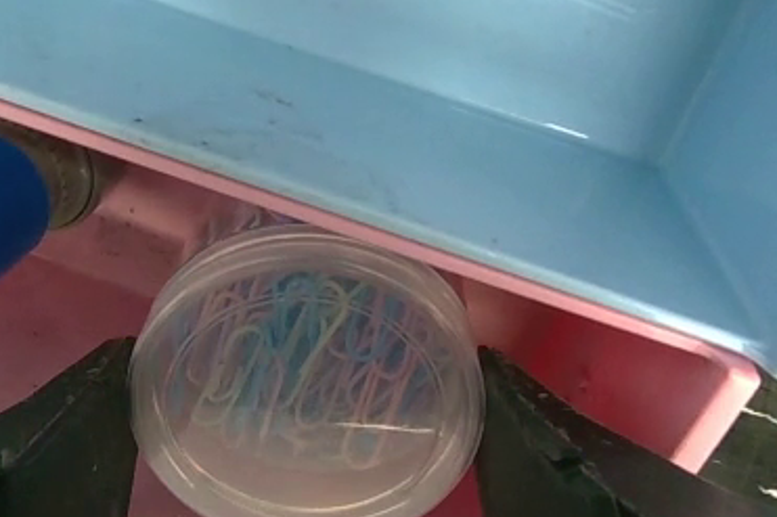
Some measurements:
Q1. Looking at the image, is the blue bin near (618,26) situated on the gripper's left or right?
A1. The blue bin near (618,26)? right.

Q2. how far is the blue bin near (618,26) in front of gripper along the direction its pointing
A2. 5.5 centimetres more.

